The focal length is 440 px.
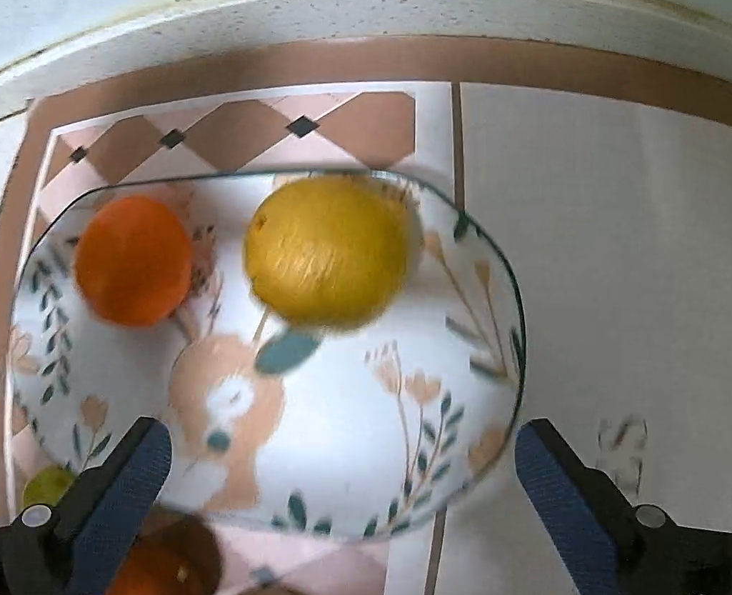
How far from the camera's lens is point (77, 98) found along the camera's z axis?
0.836 feet

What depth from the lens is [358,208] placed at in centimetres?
14.7

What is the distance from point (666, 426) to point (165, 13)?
0.356 metres

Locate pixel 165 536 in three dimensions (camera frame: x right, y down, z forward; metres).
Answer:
(-0.108, 0.132, 0.198)

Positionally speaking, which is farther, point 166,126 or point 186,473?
point 166,126

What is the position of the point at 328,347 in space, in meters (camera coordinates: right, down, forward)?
(-0.017, 0.022, 0.196)

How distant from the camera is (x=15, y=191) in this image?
0.820ft

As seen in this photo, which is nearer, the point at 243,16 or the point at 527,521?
the point at 527,521

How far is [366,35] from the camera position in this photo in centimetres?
22.7

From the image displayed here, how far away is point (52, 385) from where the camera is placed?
205 millimetres

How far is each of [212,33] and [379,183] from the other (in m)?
0.152

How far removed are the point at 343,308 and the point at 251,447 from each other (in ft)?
0.297

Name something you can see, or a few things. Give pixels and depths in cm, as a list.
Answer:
- plate (402,457): 18.1 cm

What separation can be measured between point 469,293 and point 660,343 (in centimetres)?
10.6

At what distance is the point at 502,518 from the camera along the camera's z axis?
18.1 centimetres

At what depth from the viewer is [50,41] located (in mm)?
213

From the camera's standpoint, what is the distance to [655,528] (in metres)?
0.061
